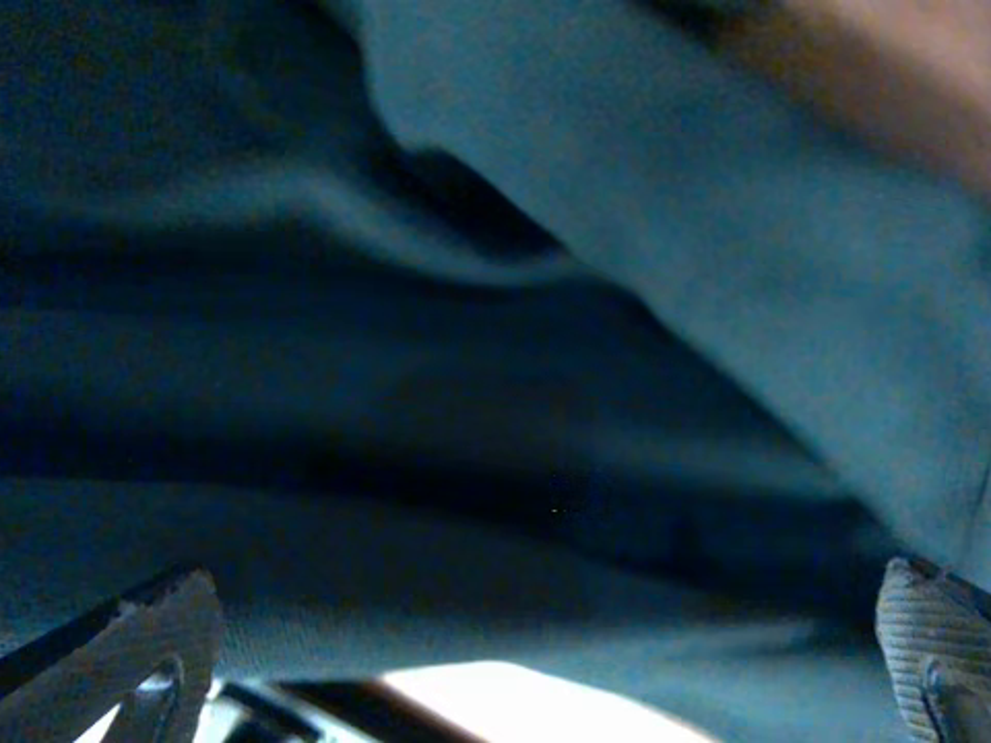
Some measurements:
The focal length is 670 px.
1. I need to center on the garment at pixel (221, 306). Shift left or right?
Should be left.
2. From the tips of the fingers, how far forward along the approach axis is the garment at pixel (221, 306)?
That'd be 0.113 metres.
